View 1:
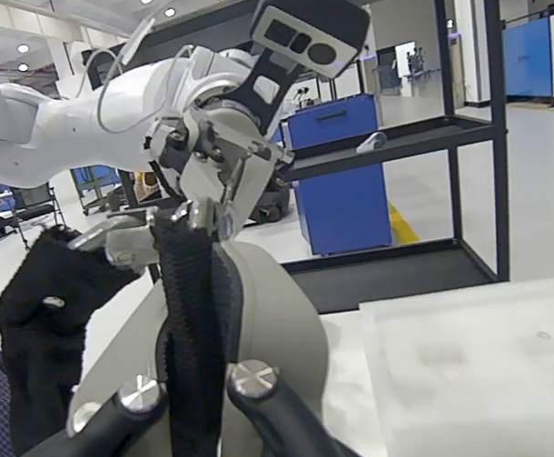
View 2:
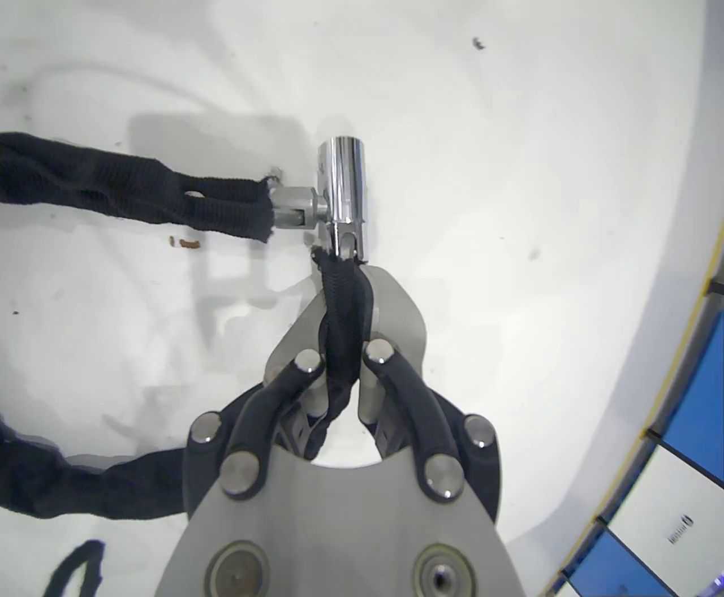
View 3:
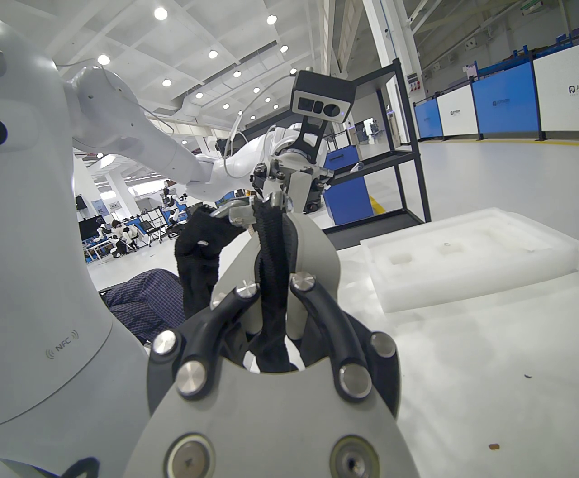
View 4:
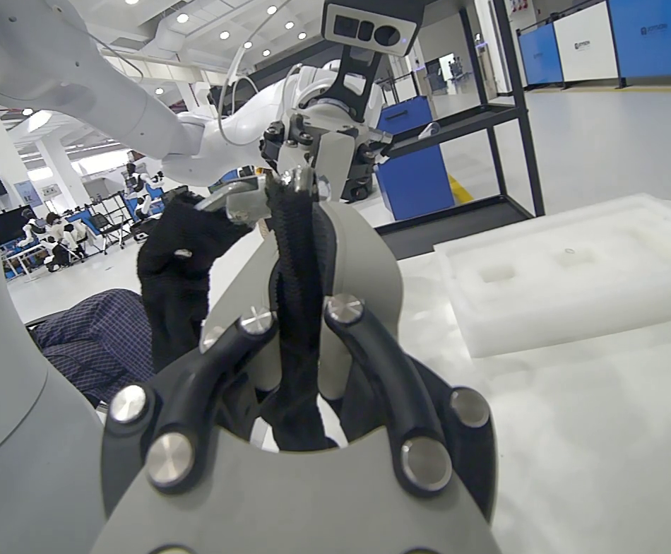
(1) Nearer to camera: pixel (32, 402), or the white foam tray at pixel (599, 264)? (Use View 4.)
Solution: Pixel (32, 402)
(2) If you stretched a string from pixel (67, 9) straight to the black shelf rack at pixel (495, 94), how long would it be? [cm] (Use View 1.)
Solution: 737 cm
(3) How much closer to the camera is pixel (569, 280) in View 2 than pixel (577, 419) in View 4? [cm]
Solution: 9 cm
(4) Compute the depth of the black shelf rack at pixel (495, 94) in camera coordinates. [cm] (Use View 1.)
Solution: 86 cm
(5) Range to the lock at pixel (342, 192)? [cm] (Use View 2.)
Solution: 10 cm
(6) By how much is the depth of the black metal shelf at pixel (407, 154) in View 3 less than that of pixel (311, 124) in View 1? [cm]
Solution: 143 cm
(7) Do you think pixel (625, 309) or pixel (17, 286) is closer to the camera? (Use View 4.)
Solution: Pixel (625, 309)
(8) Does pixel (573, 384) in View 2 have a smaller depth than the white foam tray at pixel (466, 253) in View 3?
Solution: Yes
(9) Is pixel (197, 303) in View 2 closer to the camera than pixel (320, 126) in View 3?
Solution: Yes
